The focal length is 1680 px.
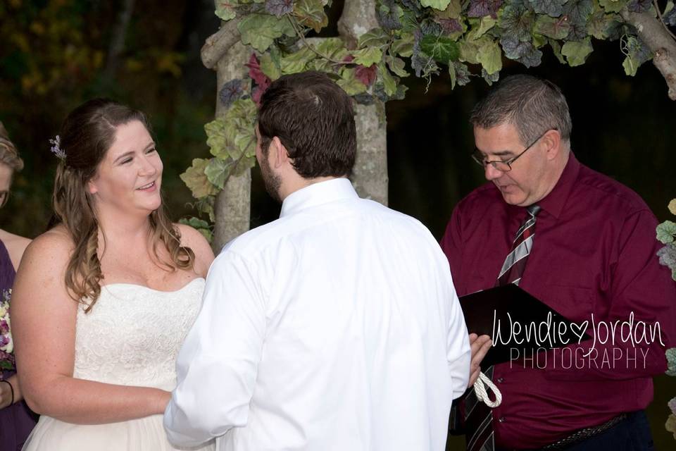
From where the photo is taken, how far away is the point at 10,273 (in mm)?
6871

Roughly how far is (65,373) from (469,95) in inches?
418

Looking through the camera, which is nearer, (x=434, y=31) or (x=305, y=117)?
(x=305, y=117)

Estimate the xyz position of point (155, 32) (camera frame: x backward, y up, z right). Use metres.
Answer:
(-21.41, 2.46, -2.33)

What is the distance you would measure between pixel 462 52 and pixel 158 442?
173cm

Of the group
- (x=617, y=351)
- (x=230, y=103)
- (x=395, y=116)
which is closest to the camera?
(x=617, y=351)

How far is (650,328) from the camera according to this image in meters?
5.20

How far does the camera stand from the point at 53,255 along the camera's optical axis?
537 cm

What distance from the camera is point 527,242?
580 cm

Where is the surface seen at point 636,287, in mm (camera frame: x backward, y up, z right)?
(-5234, -194, 933)

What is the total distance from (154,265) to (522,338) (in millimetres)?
1462

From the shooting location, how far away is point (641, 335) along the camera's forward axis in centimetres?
516

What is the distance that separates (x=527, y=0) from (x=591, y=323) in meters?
1.09

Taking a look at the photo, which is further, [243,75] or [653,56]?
[243,75]

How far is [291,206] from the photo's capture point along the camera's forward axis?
14.1 feet

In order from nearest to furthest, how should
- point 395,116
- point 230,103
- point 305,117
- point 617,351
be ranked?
1. point 305,117
2. point 617,351
3. point 230,103
4. point 395,116

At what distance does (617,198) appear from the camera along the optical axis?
557cm

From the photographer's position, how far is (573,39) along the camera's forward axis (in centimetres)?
582

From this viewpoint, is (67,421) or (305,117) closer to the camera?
(305,117)

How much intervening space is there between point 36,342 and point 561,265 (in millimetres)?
1735

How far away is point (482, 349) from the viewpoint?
17.4 feet

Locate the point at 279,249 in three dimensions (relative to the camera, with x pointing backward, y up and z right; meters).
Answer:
(-4.09, -0.06, -0.14)

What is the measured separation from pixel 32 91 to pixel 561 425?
15.7 meters
